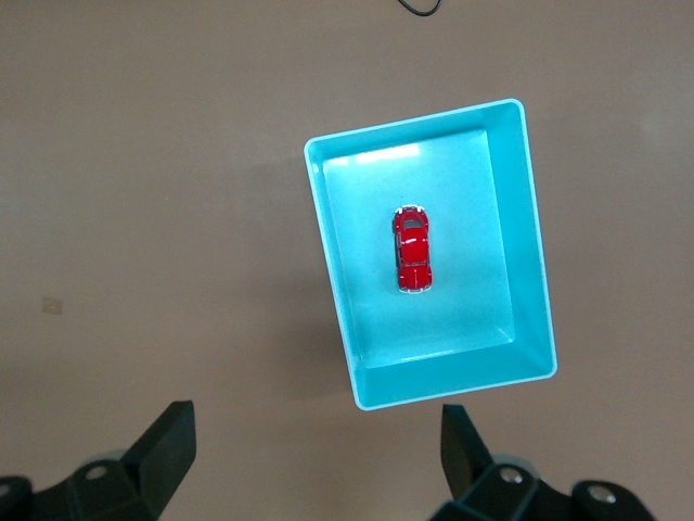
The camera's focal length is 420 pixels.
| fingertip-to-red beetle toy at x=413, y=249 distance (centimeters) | 38.5 |
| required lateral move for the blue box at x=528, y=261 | right |
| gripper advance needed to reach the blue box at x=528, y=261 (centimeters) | 33.9 |
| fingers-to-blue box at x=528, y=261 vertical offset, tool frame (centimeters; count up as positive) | +2.2 |
